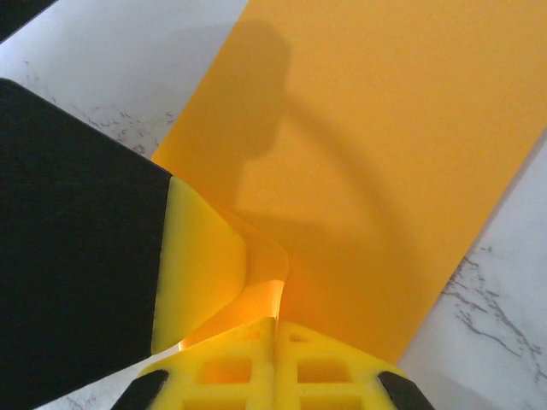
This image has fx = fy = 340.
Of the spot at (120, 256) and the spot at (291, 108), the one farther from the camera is the spot at (291, 108).
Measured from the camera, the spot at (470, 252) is 8 cm away.
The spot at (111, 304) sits 6 cm from the camera.
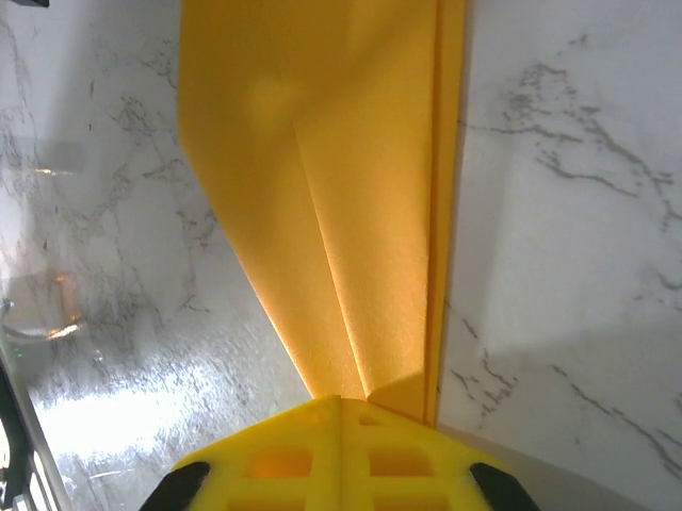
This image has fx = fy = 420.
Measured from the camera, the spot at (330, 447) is 7 cm away.
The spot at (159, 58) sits 14 cm from the camera.
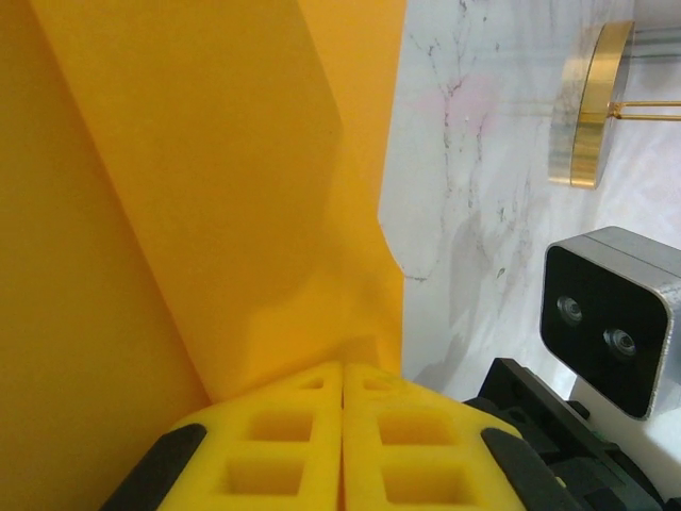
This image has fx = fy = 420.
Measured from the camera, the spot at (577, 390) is 15 cm away.
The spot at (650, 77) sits 62 cm from the camera.
